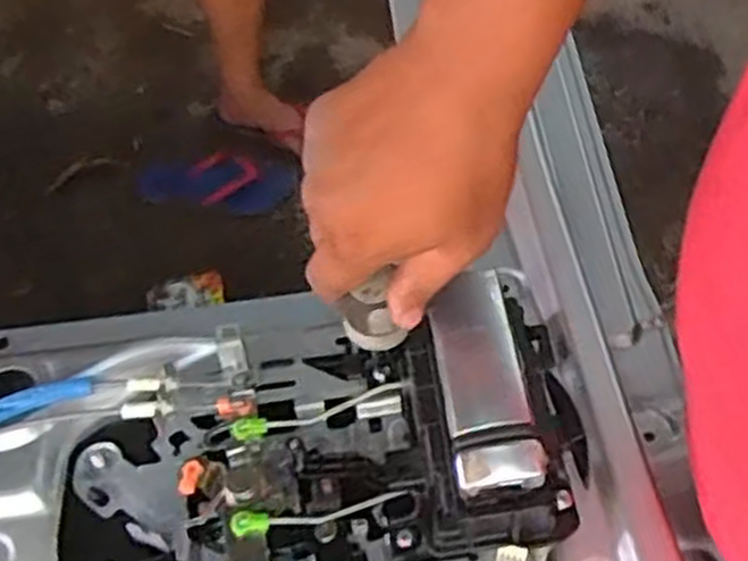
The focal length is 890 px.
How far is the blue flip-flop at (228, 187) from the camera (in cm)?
170.5
